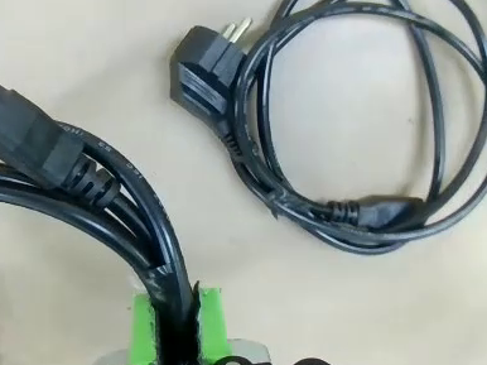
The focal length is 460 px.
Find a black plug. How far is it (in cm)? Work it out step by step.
Location: (205, 63)
Edges: (171, 67), (237, 80)
Size in the image = √((237 − 171)² + (80 − 67)²) = 67 px
Physical size ≈ 3.1 cm
Depth = focal length × physical size / size in the image = 460 × 3.1 / 67 = 21.3 cm
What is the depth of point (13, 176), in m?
0.131
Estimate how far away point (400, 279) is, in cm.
27.7
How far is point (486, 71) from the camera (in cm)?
20.2
